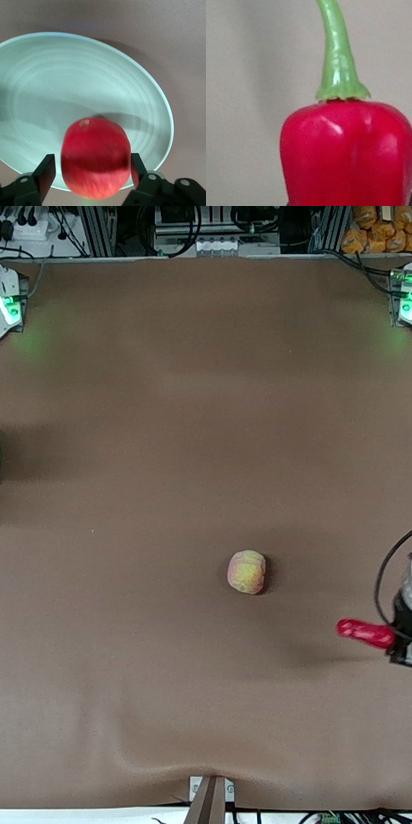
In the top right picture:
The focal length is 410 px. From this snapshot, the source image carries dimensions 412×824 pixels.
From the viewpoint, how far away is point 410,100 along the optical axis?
33.6 centimetres

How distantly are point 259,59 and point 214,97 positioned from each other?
4.5 centimetres

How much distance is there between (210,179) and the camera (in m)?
0.34

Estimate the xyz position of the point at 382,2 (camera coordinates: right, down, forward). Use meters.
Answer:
(0.059, -0.081, 0.322)

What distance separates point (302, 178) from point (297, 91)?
0.696ft

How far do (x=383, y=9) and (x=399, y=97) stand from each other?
7.4cm

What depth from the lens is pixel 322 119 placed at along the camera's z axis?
0.12 meters

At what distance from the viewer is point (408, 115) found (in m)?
0.34

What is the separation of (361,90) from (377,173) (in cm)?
3.6

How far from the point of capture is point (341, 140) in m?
0.12

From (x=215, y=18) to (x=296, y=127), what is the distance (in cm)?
22.3

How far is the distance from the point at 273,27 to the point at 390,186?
22.7 centimetres

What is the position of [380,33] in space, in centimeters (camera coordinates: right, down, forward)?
(5.8, -5.6, 32.6)

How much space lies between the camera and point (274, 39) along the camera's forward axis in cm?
32.6

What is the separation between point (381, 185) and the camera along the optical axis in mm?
119

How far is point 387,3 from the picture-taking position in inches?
12.68

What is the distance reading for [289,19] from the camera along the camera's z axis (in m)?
0.32

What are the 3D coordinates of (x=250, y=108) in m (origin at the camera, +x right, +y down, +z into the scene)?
(-0.045, 0.004, 0.335)
